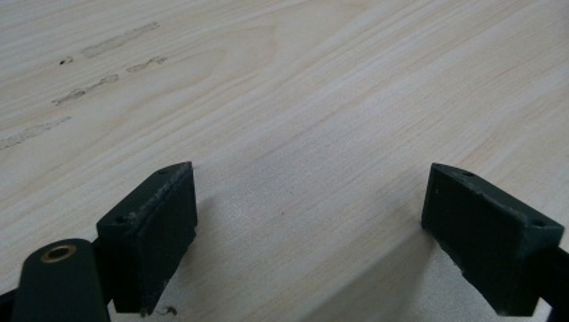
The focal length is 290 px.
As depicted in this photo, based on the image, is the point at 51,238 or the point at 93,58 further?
the point at 93,58

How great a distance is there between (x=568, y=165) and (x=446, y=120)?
4.7 centimetres

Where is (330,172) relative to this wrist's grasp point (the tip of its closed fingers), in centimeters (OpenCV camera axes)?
(0.8, -0.2, 0.0)

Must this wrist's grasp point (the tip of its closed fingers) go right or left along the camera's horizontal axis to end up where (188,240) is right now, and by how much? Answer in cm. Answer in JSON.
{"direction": "left", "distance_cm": 4.2}

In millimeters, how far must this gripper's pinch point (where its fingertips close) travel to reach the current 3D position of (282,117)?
30

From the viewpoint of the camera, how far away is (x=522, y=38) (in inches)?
5.88

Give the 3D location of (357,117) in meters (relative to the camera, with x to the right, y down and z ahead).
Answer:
(0.032, -0.019, 0.125)

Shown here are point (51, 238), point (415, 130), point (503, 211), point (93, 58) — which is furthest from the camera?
point (93, 58)

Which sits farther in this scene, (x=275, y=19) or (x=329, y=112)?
(x=275, y=19)

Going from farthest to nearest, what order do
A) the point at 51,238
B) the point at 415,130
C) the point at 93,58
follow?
the point at 93,58
the point at 415,130
the point at 51,238

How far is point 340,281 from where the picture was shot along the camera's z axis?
9.4cm

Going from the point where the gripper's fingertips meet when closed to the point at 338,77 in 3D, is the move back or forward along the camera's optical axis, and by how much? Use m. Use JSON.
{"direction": "forward", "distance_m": 0.024}

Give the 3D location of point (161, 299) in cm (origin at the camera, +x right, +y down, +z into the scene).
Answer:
(-3.5, 4.0, 8.3)

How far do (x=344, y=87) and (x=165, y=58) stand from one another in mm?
88

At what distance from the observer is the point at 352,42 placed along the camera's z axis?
0.147 metres

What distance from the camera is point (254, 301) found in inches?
3.59

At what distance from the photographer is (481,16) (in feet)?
0.517

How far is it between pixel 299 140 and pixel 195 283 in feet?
0.214

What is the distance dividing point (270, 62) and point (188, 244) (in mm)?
91

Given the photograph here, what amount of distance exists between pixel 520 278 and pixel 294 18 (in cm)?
14.7

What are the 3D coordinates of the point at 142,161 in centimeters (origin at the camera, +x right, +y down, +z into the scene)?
(-5.6, 0.0, 11.5)

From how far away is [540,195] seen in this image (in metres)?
0.107

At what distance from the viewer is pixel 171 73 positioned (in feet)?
0.451

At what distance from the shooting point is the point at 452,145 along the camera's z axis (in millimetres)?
118

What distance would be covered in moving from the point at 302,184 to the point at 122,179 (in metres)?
0.069

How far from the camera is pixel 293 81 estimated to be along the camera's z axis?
13.5 cm

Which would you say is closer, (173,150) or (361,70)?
(173,150)
